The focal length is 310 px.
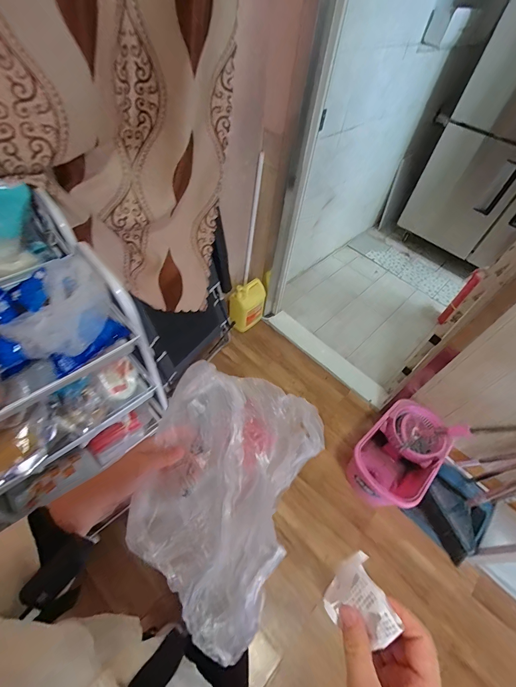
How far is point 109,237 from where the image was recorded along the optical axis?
0.862 metres

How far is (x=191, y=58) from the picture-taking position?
0.708m

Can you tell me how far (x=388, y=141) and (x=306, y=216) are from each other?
2.320 feet

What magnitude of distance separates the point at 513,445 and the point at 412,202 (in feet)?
6.188

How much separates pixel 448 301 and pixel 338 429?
4.489 feet

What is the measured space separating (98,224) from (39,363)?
1.407ft

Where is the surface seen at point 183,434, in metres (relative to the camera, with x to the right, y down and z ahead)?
(-0.104, 0.126, 0.428)

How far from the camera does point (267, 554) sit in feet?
1.256

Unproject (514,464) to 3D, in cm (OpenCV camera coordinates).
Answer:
(90.8, 43.0, 109.0)

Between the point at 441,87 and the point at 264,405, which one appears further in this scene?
the point at 441,87

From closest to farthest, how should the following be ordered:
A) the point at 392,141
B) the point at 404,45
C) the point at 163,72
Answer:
the point at 163,72 < the point at 404,45 < the point at 392,141

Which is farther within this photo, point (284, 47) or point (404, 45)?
point (404, 45)

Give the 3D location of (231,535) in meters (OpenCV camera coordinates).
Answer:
(-0.034, 0.250, 0.398)

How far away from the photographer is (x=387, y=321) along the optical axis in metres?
1.985

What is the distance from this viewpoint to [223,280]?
1296 mm

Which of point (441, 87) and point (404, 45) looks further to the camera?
point (441, 87)

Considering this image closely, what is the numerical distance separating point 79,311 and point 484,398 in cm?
130.7

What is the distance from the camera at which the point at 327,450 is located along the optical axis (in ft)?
4.630

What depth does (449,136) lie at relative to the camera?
1955mm

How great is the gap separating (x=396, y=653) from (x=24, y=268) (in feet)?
2.578

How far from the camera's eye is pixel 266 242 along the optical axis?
1.513 meters

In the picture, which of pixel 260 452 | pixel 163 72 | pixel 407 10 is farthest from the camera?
pixel 407 10

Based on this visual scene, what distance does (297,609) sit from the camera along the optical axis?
1048mm
